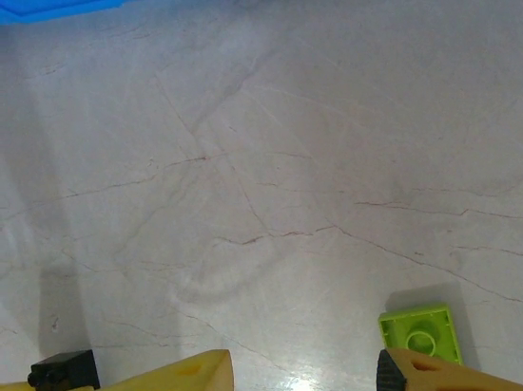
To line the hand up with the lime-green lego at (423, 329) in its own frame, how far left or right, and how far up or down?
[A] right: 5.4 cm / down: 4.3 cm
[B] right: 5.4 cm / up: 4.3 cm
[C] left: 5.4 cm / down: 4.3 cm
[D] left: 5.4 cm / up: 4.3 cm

[A]

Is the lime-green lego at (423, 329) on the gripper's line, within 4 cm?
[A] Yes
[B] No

[B]

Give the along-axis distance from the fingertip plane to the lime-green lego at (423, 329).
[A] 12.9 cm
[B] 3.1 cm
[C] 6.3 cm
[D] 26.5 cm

[C]

